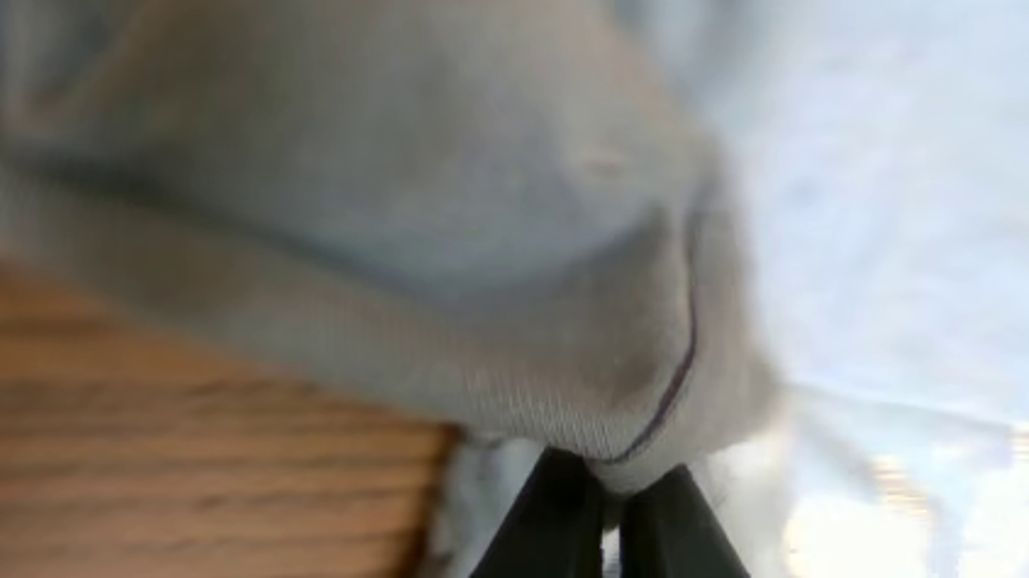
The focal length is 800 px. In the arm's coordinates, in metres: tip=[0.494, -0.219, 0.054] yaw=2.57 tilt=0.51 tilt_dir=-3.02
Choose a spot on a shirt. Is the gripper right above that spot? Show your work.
Shirt: at (1005, 276)
Going straight down, the gripper lands at: (533, 374)
Gap right in the picture ≈ 0.134 m
Gap up in the picture ≈ -0.004 m
Picture right, in the arm's axes = (cos(yaw), sin(yaw)) = (cos(2.57), sin(2.57)) = (-0.841, 0.541)
Picture up, in the arm's axes = (-sin(yaw), cos(yaw)) = (-0.541, -0.841)
Move = gap right × picture right + gap up × picture up = 0.134 × (-0.841, 0.541) + (-0.004) × (-0.541, -0.841) = (-0.111, 0.076) m
Goal = tip + move = (0.494, -0.219) + (-0.111, 0.076) = (0.383, -0.143) m
Distance to move = √((-0.111)² + 0.076²) = 0.135 m
Lined up (within 0.02 m)? 0.135 ≥ 0.02, so no
